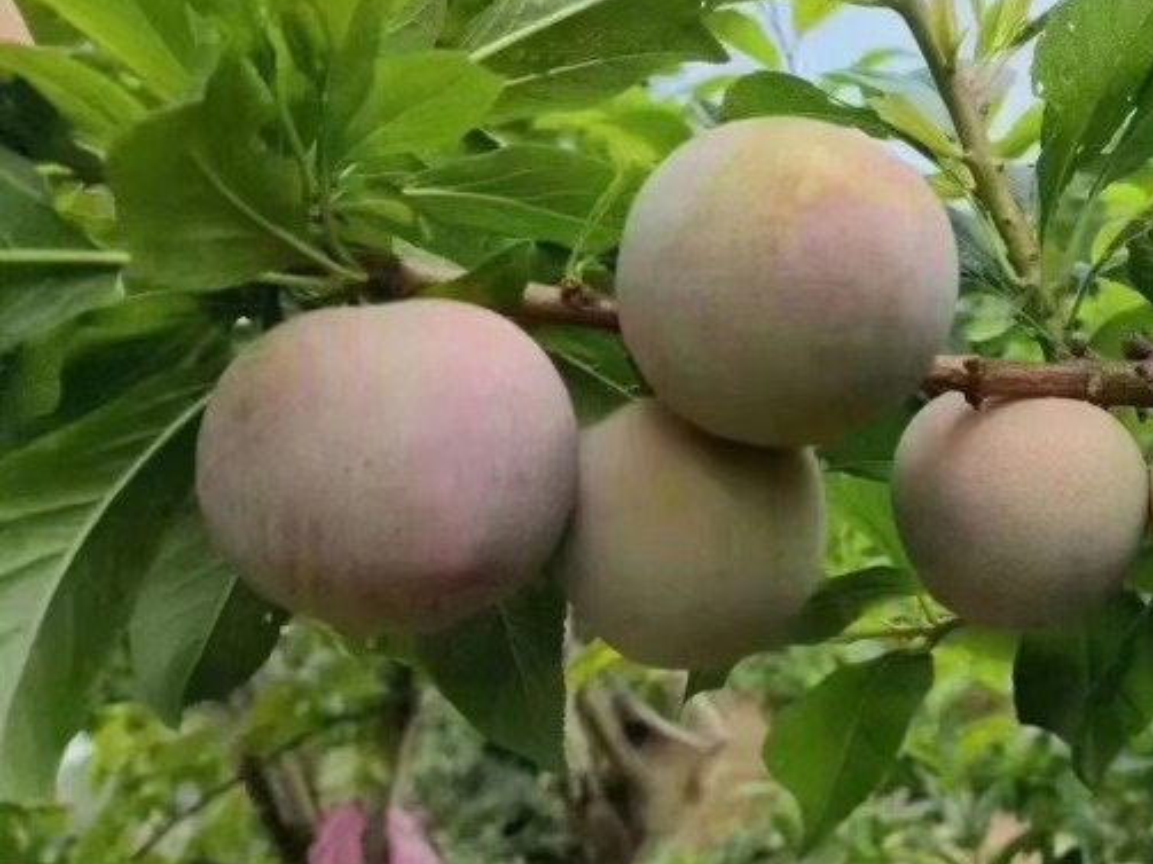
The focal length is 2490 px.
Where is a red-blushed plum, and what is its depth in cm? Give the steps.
Pixel: (390, 466)
Opposite edges: (198, 489), (574, 443)
Size in the image = √((574 - 198)² + (489 - 443)²) = 379 px
Physical size ≈ 5.2 cm
Distance = focal length × physical size / size in the image = 2490 × 5.2 / 379 = 34.2 cm
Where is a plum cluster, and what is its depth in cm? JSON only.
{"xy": [739, 422], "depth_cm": 35.0}
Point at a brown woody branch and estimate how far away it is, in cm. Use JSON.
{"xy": [968, 376], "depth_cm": 39.1}
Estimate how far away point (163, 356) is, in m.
0.378
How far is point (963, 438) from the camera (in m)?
0.390
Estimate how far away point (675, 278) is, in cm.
34.5
